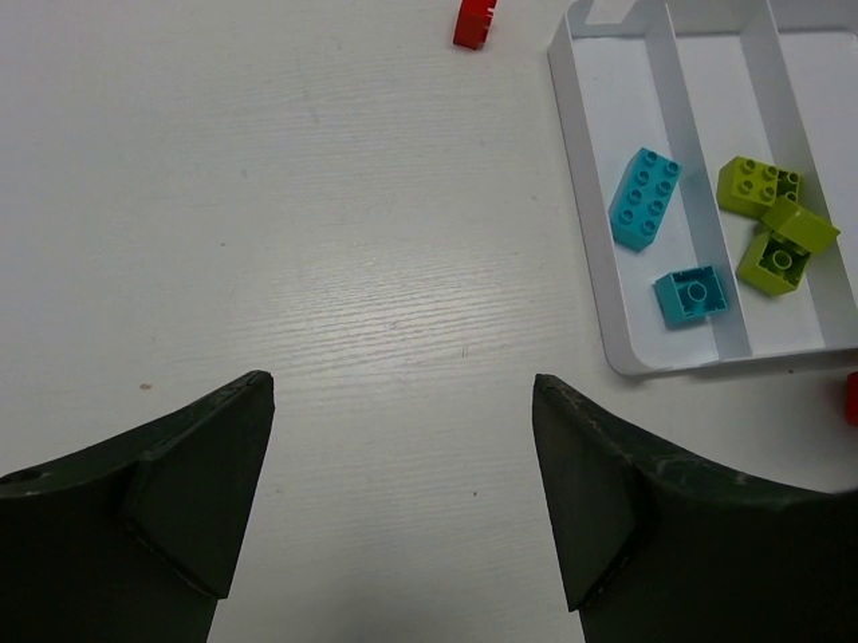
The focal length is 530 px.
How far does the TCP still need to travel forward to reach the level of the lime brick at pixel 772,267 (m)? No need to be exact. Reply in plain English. The approach depth from the fingertips to the lime brick at pixel 772,267 is about 0.17 metres.
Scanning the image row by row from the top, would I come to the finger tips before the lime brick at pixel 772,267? No.
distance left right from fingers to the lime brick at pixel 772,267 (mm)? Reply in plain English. The side offset from the fingertips to the lime brick at pixel 772,267 works out to 241 millimetres to the right.
